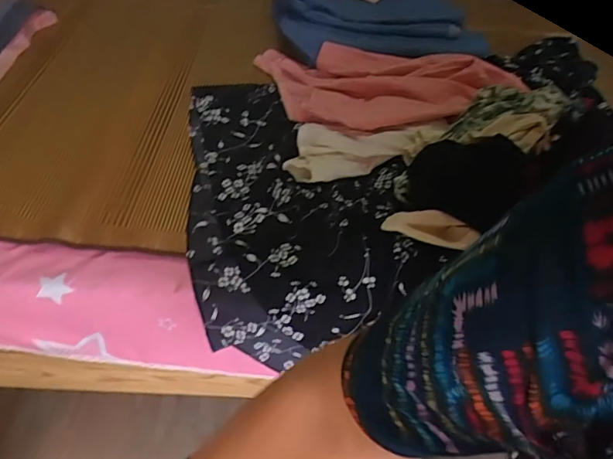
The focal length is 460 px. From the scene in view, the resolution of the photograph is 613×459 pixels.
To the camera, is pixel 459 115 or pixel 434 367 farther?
pixel 459 115

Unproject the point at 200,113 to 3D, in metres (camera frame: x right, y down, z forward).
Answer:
(-0.224, -0.245, 0.975)

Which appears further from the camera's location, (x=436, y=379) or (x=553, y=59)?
(x=553, y=59)

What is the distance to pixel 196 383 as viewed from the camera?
90.9 cm

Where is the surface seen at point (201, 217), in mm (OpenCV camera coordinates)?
(-179, -20, 786)

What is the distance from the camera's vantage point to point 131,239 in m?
0.74

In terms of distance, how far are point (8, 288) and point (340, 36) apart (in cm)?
85.2

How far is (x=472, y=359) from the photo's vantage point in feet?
0.74

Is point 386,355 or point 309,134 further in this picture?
point 309,134

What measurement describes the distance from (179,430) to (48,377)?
0.34 metres

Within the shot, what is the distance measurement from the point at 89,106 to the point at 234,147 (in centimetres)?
32.8

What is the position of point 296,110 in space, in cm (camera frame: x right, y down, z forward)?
(-2.2, -25.2, 97.9)

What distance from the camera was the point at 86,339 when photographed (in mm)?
803

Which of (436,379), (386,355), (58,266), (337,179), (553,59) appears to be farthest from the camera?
(553,59)

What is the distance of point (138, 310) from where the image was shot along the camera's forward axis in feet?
2.42

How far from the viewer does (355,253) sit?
714mm

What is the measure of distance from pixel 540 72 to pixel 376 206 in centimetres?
52.1

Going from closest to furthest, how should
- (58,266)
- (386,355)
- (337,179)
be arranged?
(386,355), (58,266), (337,179)

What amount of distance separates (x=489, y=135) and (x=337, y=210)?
0.911 ft

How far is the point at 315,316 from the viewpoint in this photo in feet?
2.36

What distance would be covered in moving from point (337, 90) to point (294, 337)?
554 millimetres

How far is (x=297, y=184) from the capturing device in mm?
839

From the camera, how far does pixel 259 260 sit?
73.5 cm
